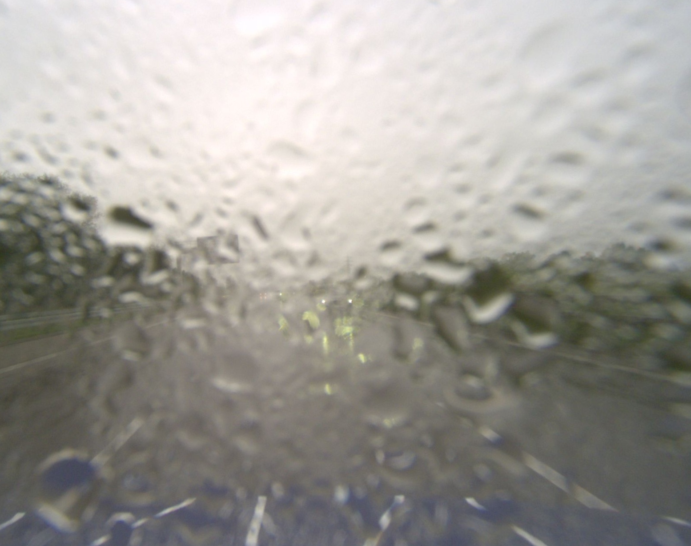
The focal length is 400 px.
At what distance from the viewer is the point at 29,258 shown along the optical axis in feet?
92.4

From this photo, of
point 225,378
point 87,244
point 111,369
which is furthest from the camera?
point 87,244

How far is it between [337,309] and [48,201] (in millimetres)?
32652

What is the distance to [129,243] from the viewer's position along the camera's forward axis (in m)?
59.6

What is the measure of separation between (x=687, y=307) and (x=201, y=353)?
983 cm

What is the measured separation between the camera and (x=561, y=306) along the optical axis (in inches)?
504

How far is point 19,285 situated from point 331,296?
23416 mm

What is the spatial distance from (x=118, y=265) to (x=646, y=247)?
55.9 m

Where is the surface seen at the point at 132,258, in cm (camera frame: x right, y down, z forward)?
(-3506, -240, 6070)

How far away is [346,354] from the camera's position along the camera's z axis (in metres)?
9.90

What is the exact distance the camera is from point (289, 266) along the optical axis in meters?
2.54

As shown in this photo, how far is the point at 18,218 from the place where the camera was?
91.0 ft

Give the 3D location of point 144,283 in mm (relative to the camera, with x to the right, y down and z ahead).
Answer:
(-32926, 1658, 60504)

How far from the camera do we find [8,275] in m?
26.0

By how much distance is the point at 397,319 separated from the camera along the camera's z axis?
2003 centimetres

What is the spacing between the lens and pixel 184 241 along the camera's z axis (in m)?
50.7

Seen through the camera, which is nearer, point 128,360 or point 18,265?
point 128,360

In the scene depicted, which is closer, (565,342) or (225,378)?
(225,378)

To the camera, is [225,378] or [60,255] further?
[60,255]

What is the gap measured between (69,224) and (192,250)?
48.8ft

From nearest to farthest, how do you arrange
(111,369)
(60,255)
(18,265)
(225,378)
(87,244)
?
(225,378)
(111,369)
(18,265)
(60,255)
(87,244)

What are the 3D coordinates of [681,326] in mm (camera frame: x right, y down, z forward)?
(6164, 1066, 9177)

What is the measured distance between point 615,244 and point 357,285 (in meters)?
23.3
